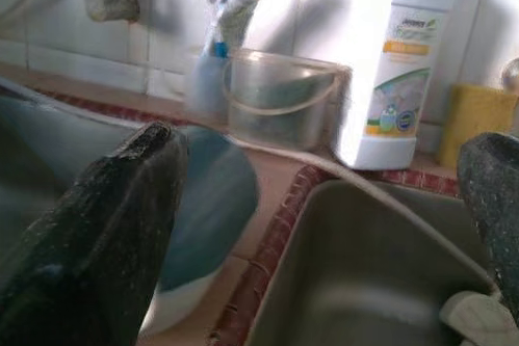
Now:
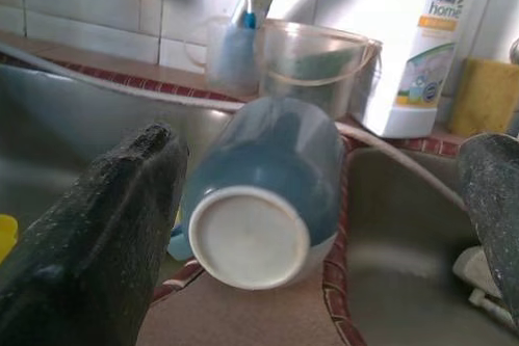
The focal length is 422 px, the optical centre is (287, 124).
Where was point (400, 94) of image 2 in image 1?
[370, 123]
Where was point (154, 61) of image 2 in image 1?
[141, 90]
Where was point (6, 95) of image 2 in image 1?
out of view
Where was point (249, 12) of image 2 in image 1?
[218, 42]
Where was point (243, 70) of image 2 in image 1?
[218, 99]
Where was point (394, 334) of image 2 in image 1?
out of view
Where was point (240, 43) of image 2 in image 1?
[214, 72]
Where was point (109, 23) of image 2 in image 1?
[101, 54]
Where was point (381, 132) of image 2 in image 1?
[352, 163]
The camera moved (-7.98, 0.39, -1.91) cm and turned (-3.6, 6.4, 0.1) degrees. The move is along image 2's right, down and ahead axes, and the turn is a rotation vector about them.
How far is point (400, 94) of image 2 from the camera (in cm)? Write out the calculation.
Match in image 1: (370, 123)
Lens distortion: small
With the camera's turn undone = (370, 123) rotated by (3.6, -6.4, -0.1) degrees = (322, 97)
Parallax in x = 322 - 400 = -78 px
Pixels from centre = 322 - 287 = 35 px
Depth = (focal length * move right - pixels from centre * move ahead) / parallax = (422 * (-7.98) - 35 * (-1.91)) / (-78) = (-3367.56 - (-66.85)) / (-78) = -3300.71 / (-78) = 42.3 cm
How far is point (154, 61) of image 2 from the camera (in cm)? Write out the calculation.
Match in image 1: (141, 90)
Lens distortion: small
With the camera's turn undone = (141, 90) rotated by (3.6, -6.4, -0.1) degrees = (84, 61)
Parallax in x = 84 - 154 = -70 px
Pixels from centre = 84 - 287 = -203 px
Depth = (focal length * move right - pixels from centre * move ahead) / parallax = (422 * (-7.98) - (-203) * (-1.91)) / (-70) = (-3367.56 - 387.73) / (-70) = -3755.29 / (-70) = 53.6 cm
